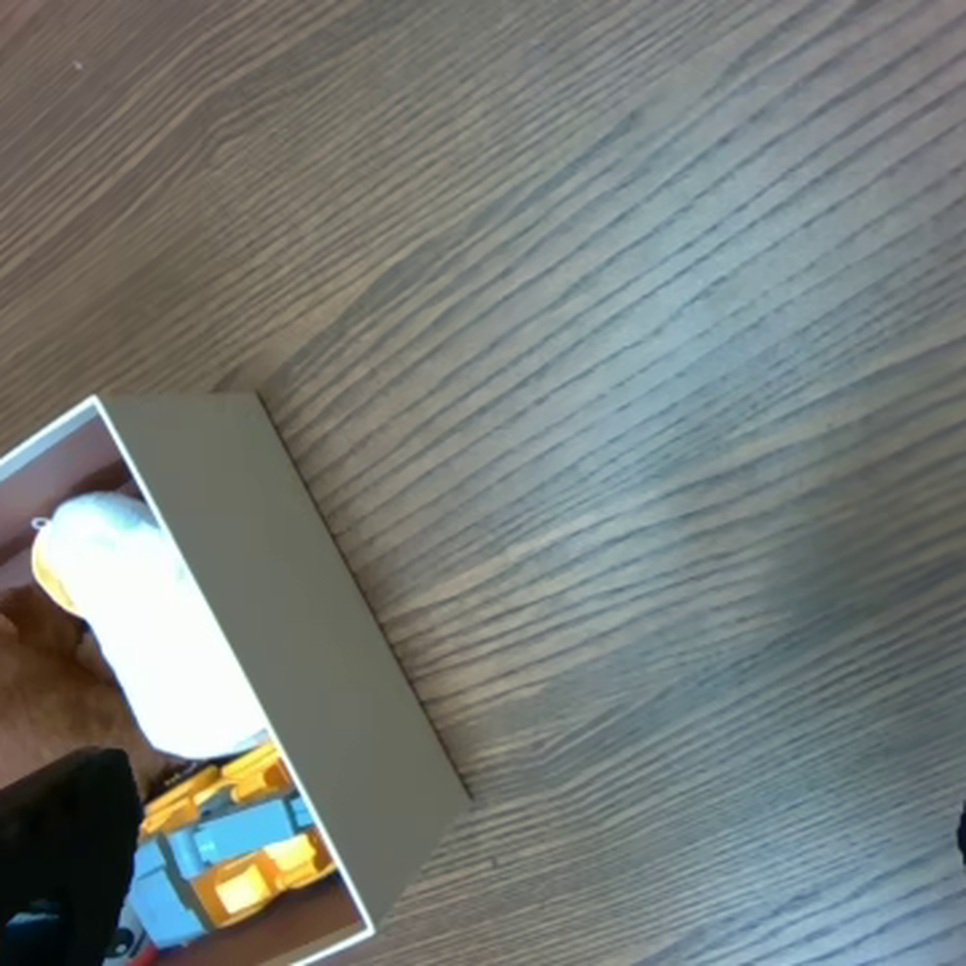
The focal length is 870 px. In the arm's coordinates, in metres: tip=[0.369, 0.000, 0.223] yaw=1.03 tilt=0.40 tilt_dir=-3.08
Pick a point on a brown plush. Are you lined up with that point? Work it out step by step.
Brown plush: pixel (4, 699)
Where the gripper would land: (690, 515)
Error right in the image ≈ -0.251 m
Error up in the image ≈ -0.072 m
Image right, in the arm's axes = (cos(yaw), sin(yaw)) = (cos(1.03), sin(1.03)) = (0.515, 0.857)
Image up, in the arm's axes = (-sin(yaw), cos(yaw)) = (-0.857, 0.515)
Move = error right × image right + error up × image up = -0.251 × (0.515, 0.857) + (-0.072) × (-0.857, 0.515) = (-0.068, -0.252) m
New position = tip + move = (0.369, 0.000) + (-0.068, -0.252) = (0.301, -0.252) m
Distance to move = √((-0.068)² + (-0.252)²) = 0.261 m
Lined up (within 0.02 m)? 0.261 ≥ 0.02, so no
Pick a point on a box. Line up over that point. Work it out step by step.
Box: pixel (197, 446)
Where the gripper would land: (690, 515)
Error right in the image ≈ -0.168 m
Error up in the image ≈ 0.025 m
Image right, in the arm's axes = (cos(yaw), sin(yaw)) = (cos(1.03), sin(1.03)) = (0.515, 0.857)
Image up, in the arm's axes = (-sin(yaw), cos(yaw)) = (-0.857, 0.515)
Move = error right × image right + error up × image up = -0.168 × (0.515, 0.857) + 0.025 × (-0.857, 0.515) = (-0.108, -0.131) m
New position = tip + move = (0.369, 0.000) + (-0.108, -0.131) = (0.261, -0.131) m
Distance to move = √((-0.108)² + (-0.131)²) = 0.170 m
Lined up before the move (within 0.02 m)? 0.170 ≥ 0.02, so no
